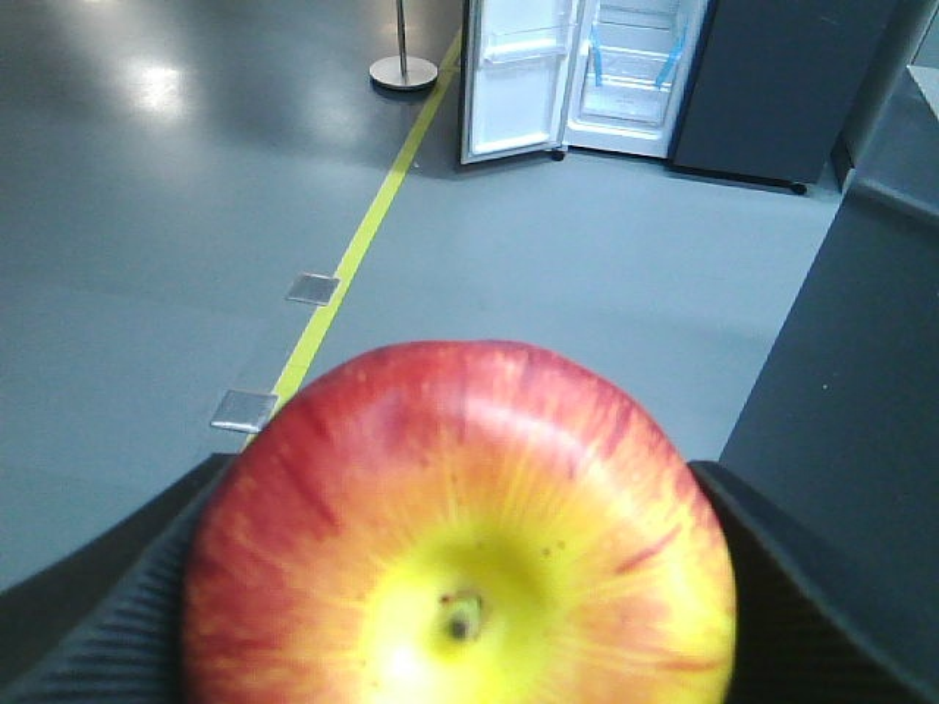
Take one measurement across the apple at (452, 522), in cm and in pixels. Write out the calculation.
Real size ≈ 6.6 cm
Endpoints: (200, 522), (718, 522)
Size in the image = 718 - 200 = 518 px
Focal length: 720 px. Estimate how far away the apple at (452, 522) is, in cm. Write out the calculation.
Depth = focal length × real size / size in the image = 720 × 6.6 / 518 = 9.2 cm
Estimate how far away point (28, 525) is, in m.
1.413
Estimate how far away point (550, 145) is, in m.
2.470
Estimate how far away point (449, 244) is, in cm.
213.4
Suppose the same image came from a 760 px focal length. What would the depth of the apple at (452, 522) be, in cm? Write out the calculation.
Depth = focal length × real size / size in the image = 760 × 6.6 / 518 = 9.7 cm
